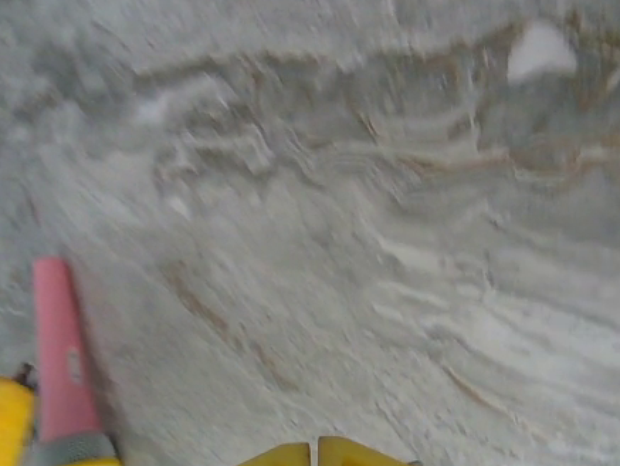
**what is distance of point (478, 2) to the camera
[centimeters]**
Roughly 19.1 cm.

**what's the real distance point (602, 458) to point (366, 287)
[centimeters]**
Just about 9.9 cm.

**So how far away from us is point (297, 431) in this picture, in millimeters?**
Roughly 244 mm.

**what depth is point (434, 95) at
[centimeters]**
Its depth is about 20.2 cm.

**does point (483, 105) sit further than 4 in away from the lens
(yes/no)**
yes

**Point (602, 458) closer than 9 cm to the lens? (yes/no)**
no

